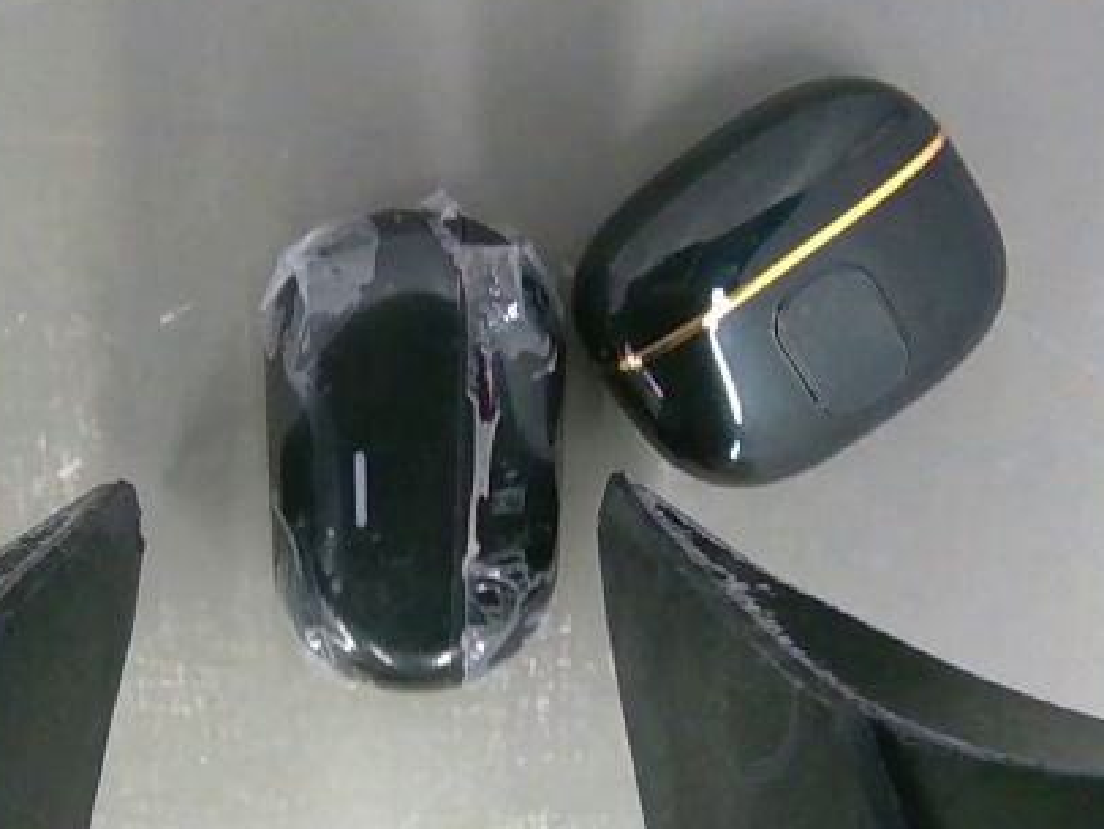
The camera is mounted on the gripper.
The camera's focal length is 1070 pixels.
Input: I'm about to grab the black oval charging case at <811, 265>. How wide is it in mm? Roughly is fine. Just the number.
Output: 51
